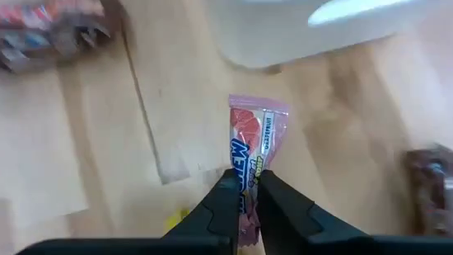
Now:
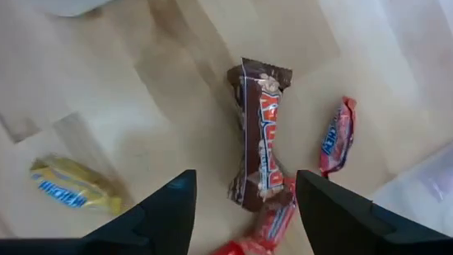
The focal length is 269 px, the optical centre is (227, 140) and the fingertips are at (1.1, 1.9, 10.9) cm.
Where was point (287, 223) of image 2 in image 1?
out of view
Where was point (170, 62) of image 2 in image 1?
[340, 131]
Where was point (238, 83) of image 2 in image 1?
[424, 169]
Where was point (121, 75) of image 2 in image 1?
[288, 138]
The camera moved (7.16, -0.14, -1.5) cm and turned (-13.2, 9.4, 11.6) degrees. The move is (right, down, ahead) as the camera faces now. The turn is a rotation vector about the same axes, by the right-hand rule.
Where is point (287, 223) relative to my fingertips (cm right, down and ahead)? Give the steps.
Match in image 1: out of view, so can't triangulate
Depth by eye ~ 18.5 cm
Right of the camera = (x - centre x) * depth / focal length = (287 - 227) * 18.5 / 269 = 4.1 cm
Down from the camera = (y - centre y) * depth / focal length = (223 - 140) * 18.5 / 269 = 5.7 cm
Offset = (right, down, depth) - fingertips = (4.1, 5.7, 18.5) - (1.1, 1.9, 10.9) = (3.0, 3.8, 7.6) cm
Between the fingers? no
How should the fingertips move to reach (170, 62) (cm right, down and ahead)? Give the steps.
Match in image 1: (340, 131)
Lens distortion: small
Corrected for the turn = (340, 131) rotated by (13.2, -9.4, -11.6) degrees = (285, 51)
Disparity in x = 285 - 170 = 115 px
Pixels from centre = 285 - 227 = 58 px
Depth = (focal length * move right - pixels from centre * move ahead) / disparity = (269 * 7.16 - 58 * (-1.5)) / 115 = (1926.04 - (-87)) / 115 = 2013.04 / 115 = 17.5 cm
Right of the camera = (x - centre x) * depth / focal length = (170 - 227) * 17.5 / 269 = -3.7 cm
Down from the camera = (y - centre y) * depth / focal length = (62 - 140) * 17.5 / 269 = -5.1 cm
Offset = (right, down, depth) - fingertips = (-3.7, -5.1, 17.5) - (1.1, 1.9, 10.9) = (-4.8, -7.0, 6.6) cm
Between the fingers? no
